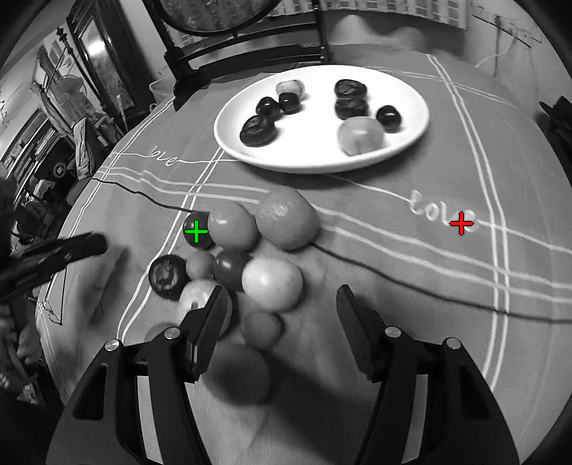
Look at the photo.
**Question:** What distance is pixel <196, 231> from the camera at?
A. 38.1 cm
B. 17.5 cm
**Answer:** B

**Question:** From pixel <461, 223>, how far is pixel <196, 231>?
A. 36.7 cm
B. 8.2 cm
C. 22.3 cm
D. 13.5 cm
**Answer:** C

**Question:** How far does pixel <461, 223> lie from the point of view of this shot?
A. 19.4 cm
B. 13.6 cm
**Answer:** B

